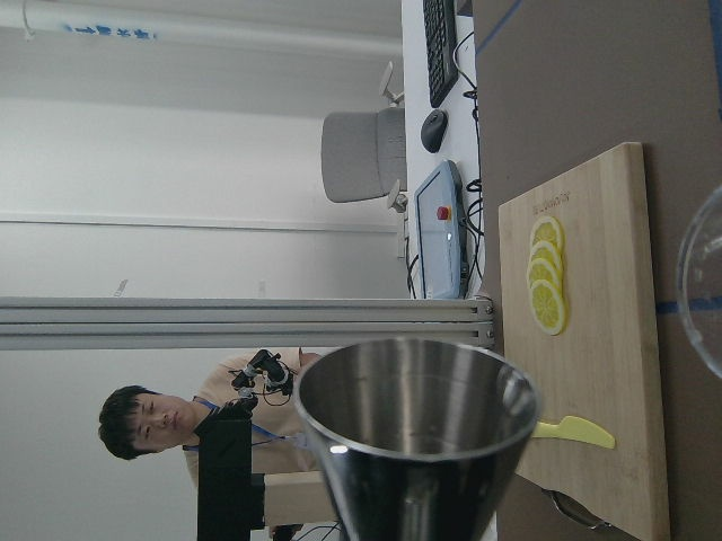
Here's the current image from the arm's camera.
I need to know: is the surface at (x=49, y=53) nearer the camera than the surface at (x=582, y=508) is? (Y/N) Answer: N
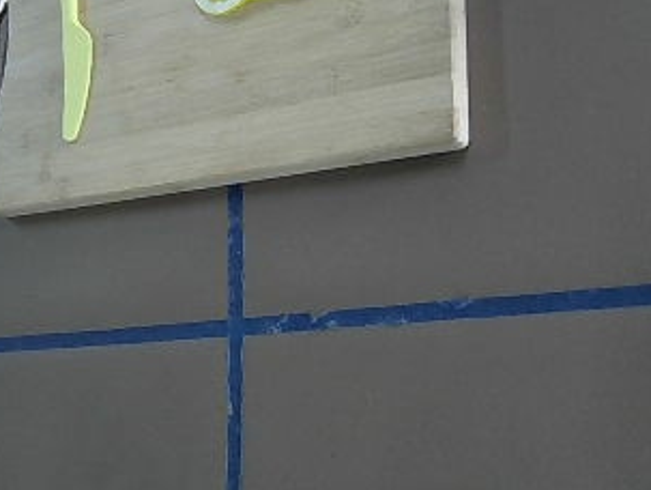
I need to know: is the surface at (x=409, y=179) nearer the camera than the surface at (x=110, y=99) is? (Y/N) Answer: Y
